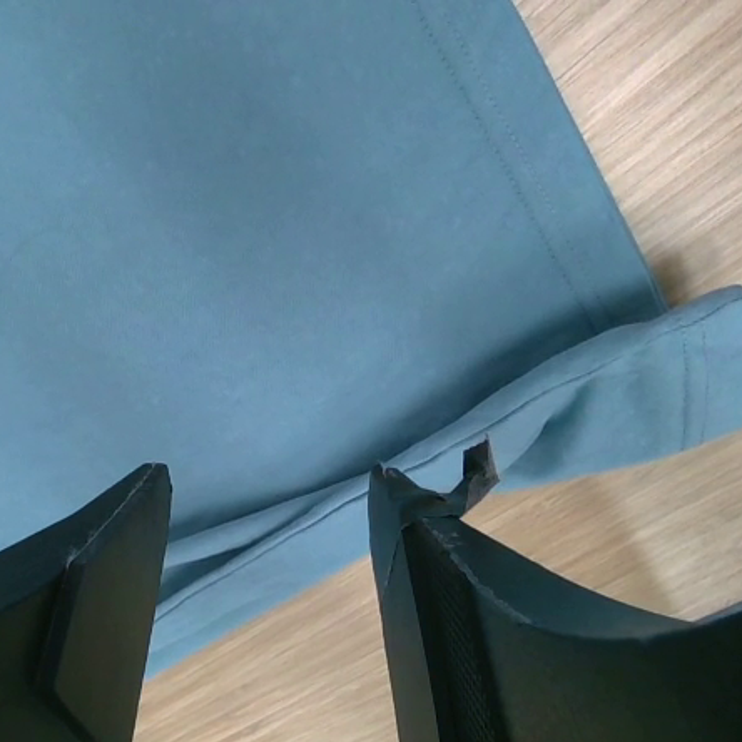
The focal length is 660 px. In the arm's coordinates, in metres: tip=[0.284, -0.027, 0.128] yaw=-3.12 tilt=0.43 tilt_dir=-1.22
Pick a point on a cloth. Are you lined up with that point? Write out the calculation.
Cloth: pixel (266, 249)
Going straight down, the gripper lands at: (317, 313)
Offset right in the image ≈ -0.019 m
Offset up in the image ≈ 0.024 m
Image right, in the arm's axes = (cos(yaw), sin(yaw)) = (cos(-3.12), sin(-3.12)) = (-1.000, -0.022)
Image up, in the arm's axes = (-sin(yaw), cos(yaw)) = (0.022, -1.000)
Move = offset right × image right + offset up × image up = -0.019 × (-1.000, -0.022) + 0.024 × (0.022, -1.000) = (0.020, -0.024) m
Goal = tip + move = (0.284, -0.027) + (0.020, -0.024) = (0.304, -0.051) m
Distance to move = √(0.020² + (-0.024)²) = 0.031 m
Lined up (within 0.02 m)? 0.031 ≥ 0.02, so no
